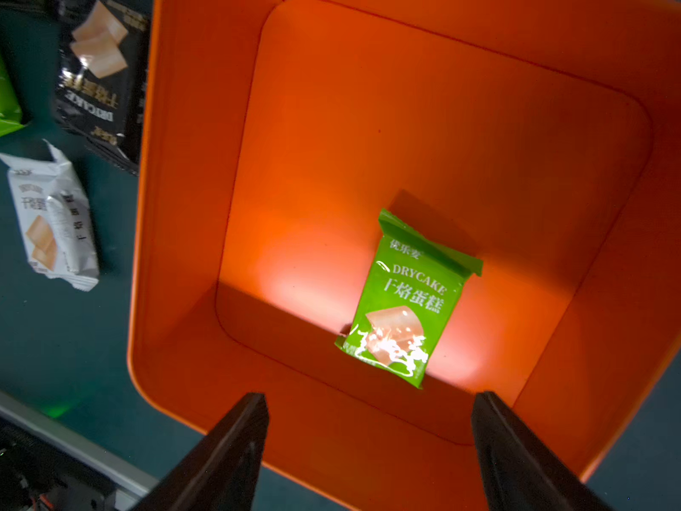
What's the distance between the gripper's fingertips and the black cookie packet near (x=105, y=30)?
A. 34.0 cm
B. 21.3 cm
B
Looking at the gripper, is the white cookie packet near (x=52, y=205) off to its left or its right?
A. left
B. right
A
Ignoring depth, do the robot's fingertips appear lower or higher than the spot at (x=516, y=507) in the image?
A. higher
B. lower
A
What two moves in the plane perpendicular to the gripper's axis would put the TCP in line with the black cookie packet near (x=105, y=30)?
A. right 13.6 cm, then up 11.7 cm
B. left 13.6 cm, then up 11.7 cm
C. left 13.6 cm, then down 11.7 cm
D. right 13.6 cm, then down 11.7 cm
B
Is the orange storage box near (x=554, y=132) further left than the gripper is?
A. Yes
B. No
B
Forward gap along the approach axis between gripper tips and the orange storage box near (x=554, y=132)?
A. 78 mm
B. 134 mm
A
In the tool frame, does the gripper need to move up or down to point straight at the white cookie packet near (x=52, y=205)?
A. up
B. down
A
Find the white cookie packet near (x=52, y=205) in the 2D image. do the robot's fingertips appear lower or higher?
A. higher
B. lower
B
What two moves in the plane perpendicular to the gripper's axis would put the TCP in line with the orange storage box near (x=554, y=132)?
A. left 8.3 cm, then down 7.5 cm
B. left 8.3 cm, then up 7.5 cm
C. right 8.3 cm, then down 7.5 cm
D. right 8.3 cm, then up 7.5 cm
D
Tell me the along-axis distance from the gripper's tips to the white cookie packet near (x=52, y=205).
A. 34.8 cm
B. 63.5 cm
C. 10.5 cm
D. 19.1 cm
C
